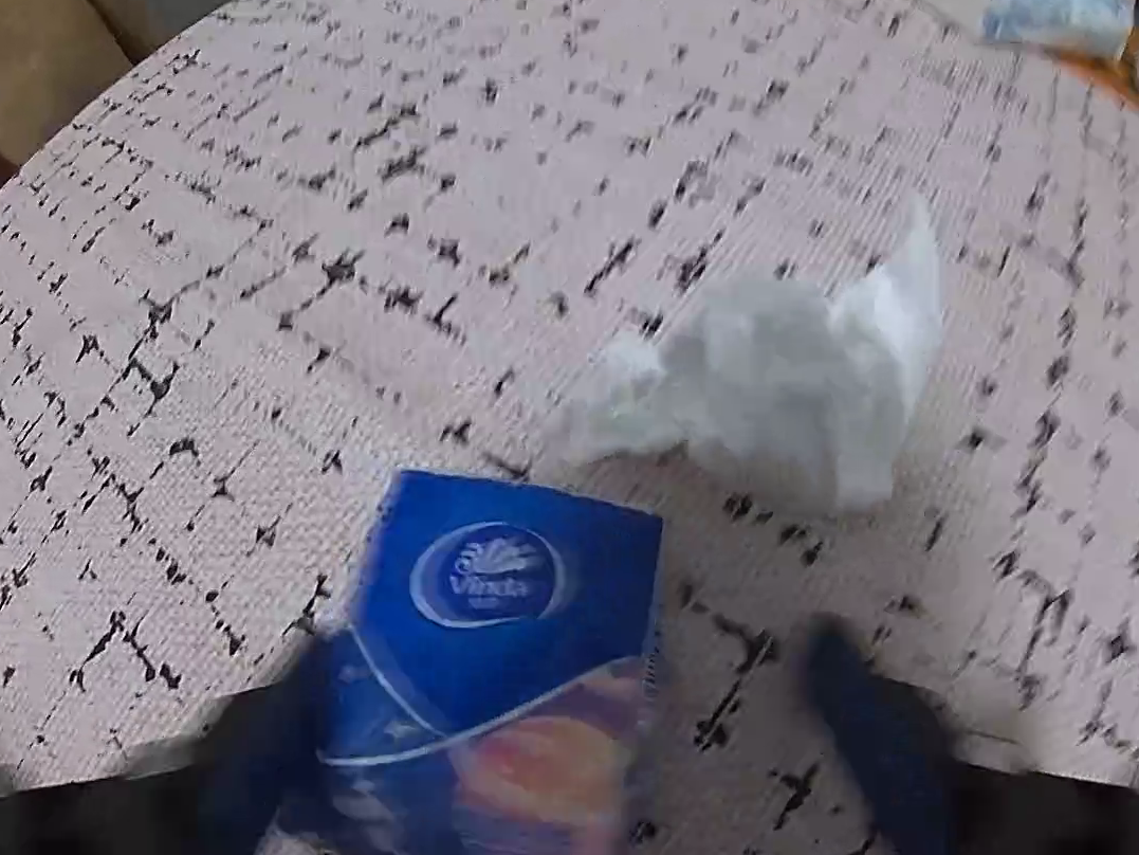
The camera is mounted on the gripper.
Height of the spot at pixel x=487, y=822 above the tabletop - 2.0 cm.
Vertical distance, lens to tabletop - 12.7 cm.
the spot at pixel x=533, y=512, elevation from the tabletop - 1.9 cm.
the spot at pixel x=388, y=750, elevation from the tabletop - 2.3 cm.
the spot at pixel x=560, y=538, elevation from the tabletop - 1.9 cm.
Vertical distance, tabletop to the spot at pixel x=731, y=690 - 0.0 cm.
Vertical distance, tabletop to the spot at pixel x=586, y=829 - 1.7 cm.
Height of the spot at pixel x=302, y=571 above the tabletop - 0.0 cm.
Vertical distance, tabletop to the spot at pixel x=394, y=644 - 2.3 cm.
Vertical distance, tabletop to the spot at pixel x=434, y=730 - 2.2 cm.
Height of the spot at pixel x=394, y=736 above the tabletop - 2.3 cm.
